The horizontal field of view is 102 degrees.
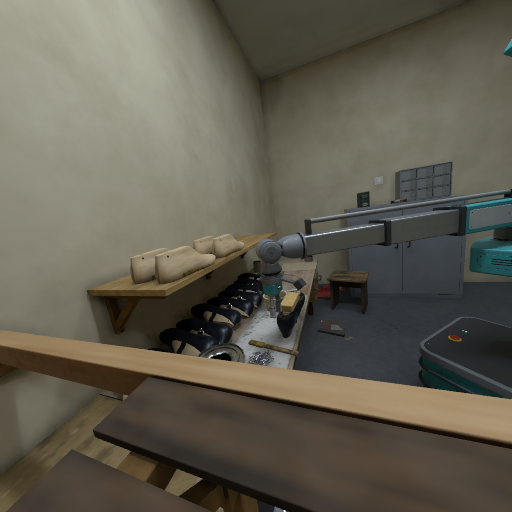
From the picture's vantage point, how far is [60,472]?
5.82 inches

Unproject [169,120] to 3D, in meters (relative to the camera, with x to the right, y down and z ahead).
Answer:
(-0.403, -0.631, 0.953)

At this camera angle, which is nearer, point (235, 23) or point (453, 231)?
point (453, 231)

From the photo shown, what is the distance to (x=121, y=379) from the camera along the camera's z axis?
25.7 centimetres

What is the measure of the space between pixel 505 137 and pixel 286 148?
76.44 inches

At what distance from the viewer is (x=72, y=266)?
1.854 feet

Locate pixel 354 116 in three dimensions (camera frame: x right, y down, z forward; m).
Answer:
(1.020, -1.444, 2.117)

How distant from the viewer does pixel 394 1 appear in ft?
5.254

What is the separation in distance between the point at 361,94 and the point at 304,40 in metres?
0.732

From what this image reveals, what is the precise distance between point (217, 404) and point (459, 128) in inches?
112.67

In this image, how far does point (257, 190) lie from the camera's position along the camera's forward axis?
6.765 ft

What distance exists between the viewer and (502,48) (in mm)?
1685

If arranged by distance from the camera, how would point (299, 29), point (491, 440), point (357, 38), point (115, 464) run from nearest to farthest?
1. point (491, 440)
2. point (115, 464)
3. point (299, 29)
4. point (357, 38)

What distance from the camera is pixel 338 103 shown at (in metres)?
2.137

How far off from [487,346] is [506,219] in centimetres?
59.7

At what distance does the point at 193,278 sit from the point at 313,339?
1270 mm

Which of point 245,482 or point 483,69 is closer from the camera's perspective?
point 245,482

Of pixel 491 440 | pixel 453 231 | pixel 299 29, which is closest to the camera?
pixel 491 440

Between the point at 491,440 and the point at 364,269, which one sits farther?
the point at 364,269

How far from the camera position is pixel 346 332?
5.163 ft

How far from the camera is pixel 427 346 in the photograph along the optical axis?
94.9cm

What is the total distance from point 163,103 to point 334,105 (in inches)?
77.33

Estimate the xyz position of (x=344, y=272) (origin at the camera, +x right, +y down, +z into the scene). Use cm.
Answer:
(85.2, 15.9, 197.0)
